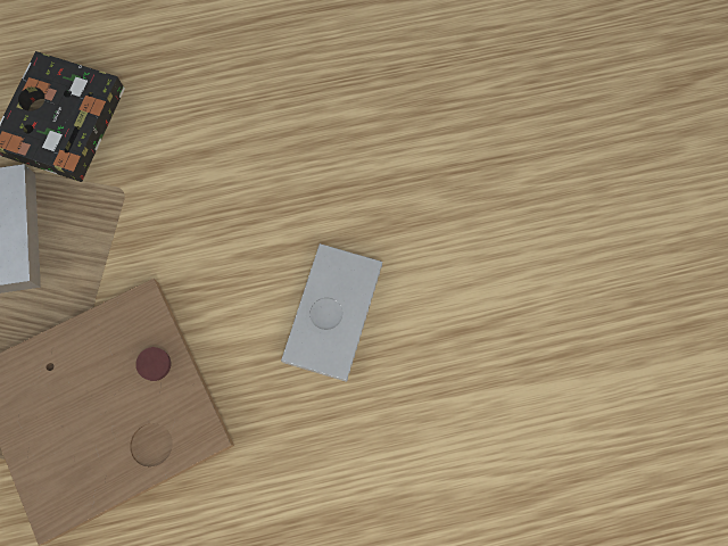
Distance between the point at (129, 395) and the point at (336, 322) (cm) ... 21.6
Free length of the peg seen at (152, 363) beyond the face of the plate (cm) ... 0.8
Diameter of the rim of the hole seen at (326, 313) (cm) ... 3.3
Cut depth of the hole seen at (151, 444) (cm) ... 0.5
